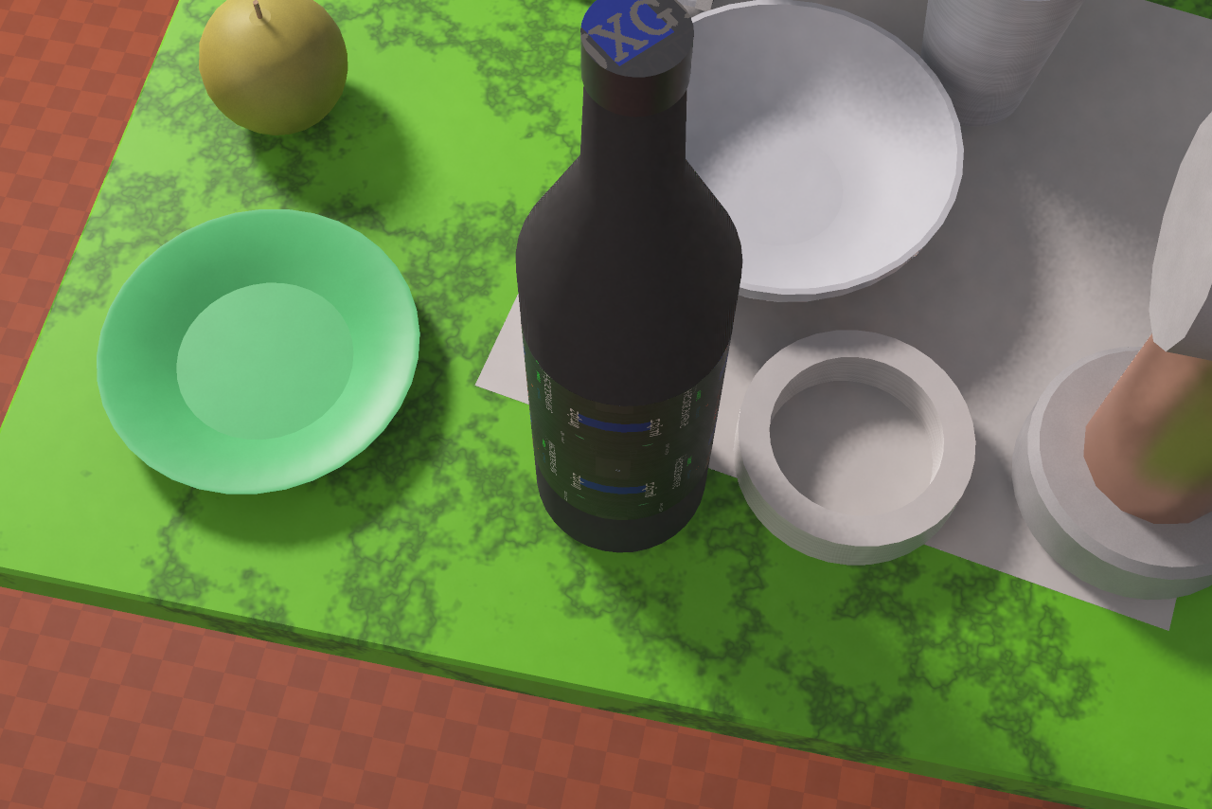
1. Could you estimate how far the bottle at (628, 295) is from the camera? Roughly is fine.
I'd estimate 46 cm.
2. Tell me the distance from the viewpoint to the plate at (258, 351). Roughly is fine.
Around 68 cm.
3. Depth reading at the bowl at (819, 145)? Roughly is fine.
It's 73 cm away.
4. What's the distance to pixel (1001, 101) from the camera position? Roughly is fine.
72 cm or so.
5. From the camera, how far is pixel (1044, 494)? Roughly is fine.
Around 62 cm.
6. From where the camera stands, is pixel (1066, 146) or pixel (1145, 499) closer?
Pixel (1145, 499) is closest.
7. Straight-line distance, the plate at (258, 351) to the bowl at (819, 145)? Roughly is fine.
That's roughly 29 cm.
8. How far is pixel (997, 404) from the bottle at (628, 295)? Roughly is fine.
That's roughly 28 cm.
